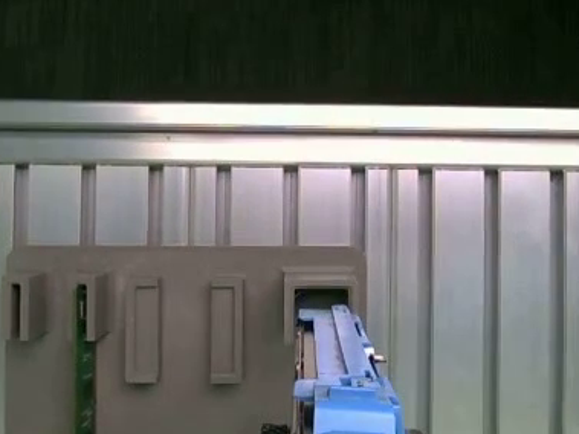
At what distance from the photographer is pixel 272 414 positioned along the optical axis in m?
0.35

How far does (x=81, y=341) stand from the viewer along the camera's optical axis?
0.33 meters

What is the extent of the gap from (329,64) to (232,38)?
195mm

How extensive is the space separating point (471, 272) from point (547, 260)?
0.05m

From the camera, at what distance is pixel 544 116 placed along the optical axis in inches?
13.82

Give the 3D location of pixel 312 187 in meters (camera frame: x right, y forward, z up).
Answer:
(0.014, 0.355, 0.018)

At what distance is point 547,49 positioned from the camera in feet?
3.81

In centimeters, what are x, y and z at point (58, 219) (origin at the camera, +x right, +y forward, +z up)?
(-13.4, 35.5, -0.1)

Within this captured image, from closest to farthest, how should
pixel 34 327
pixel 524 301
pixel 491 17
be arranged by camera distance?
pixel 34 327 < pixel 524 301 < pixel 491 17

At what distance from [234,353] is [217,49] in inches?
36.64

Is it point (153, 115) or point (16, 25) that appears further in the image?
point (16, 25)

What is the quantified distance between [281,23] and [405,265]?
910mm

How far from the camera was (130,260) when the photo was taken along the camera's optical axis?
1.135 ft

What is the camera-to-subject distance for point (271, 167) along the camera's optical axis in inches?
13.96

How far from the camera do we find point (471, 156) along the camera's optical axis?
1.163ft

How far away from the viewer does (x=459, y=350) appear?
357 millimetres

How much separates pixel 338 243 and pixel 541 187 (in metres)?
0.13

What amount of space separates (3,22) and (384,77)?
75.2 cm

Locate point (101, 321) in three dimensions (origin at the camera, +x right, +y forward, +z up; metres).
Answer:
(-0.103, 0.336, -0.057)

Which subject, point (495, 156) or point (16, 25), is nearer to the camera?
point (495, 156)

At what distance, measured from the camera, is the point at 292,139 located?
354mm

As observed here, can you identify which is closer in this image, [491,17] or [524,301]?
[524,301]

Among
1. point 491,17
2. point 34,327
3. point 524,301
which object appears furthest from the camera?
point 491,17
